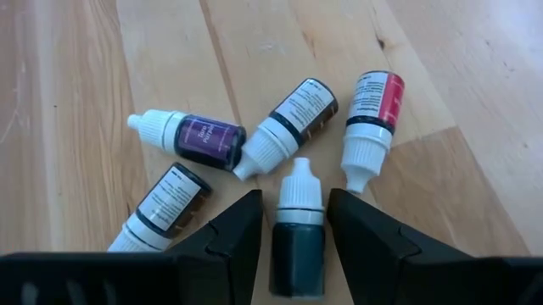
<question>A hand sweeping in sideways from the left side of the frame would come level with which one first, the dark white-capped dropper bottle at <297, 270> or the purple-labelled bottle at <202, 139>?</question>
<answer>the purple-labelled bottle</answer>
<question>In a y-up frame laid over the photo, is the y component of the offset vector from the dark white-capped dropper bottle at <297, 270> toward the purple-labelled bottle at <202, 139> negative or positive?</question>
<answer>positive</answer>
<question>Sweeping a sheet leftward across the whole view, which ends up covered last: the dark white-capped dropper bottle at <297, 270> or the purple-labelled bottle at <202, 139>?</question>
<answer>the purple-labelled bottle</answer>
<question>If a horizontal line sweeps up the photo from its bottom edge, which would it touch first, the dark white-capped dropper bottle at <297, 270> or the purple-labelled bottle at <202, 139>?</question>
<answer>the dark white-capped dropper bottle</answer>
